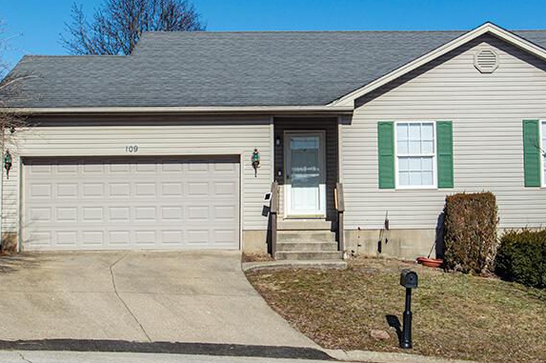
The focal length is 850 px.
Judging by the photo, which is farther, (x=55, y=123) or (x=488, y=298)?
(x=55, y=123)

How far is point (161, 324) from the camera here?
12.6m

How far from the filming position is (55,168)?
60.5 ft

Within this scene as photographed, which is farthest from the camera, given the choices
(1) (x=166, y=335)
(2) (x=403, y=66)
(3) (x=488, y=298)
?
(2) (x=403, y=66)

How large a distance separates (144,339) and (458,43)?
9962 millimetres

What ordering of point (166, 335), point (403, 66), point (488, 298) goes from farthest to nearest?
point (403, 66) > point (488, 298) > point (166, 335)

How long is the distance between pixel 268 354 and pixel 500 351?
341cm

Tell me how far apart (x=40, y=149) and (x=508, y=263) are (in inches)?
396

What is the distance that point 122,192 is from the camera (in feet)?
60.5

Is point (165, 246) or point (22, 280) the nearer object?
point (22, 280)

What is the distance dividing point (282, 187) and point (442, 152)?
373 centimetres

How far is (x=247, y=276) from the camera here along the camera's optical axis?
622 inches

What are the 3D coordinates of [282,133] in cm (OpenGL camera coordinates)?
(22, 110, -1961)

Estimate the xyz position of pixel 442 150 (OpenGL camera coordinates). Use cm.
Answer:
(367, 68, -1836)

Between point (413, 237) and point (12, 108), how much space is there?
8839 mm

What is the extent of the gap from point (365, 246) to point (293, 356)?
7166 millimetres

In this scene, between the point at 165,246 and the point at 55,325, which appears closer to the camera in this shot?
the point at 55,325

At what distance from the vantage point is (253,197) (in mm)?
18289

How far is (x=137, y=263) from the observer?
16.7 meters

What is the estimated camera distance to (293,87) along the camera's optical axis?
62.6 feet

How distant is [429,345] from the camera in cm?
1227

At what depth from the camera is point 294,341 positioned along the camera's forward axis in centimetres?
1215

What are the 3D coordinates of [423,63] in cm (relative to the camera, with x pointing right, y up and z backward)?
(326, 256, -1829)
